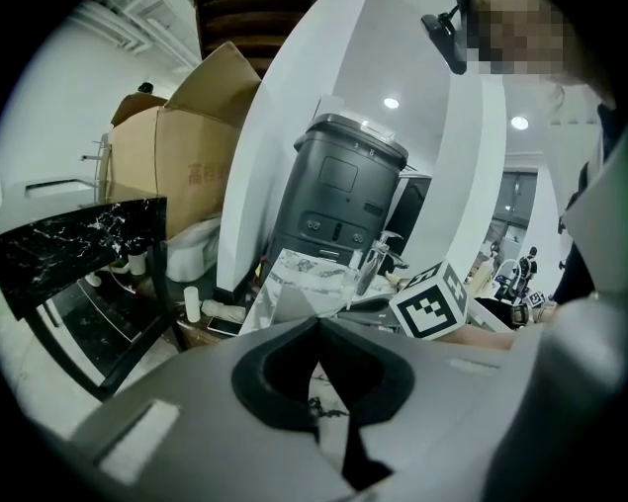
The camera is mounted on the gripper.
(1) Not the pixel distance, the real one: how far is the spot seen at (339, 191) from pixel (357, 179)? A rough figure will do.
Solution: 4 inches.
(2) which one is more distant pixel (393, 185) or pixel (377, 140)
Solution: Pixel (393, 185).
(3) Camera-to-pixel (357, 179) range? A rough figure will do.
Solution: 24 inches.
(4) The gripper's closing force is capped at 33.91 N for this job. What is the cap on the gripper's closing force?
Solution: The closing force is capped at 33.91 N.
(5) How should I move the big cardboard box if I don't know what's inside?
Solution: Support it from underneath with both hands and test its weight first, rather than pulling on the open flaps.
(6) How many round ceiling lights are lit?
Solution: Two
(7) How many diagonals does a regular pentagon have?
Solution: A regular pentagon has five diagonals.
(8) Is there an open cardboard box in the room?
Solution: Yes, an open cardboard box stands on the left side.
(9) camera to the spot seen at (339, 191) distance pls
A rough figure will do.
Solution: 24 inches.
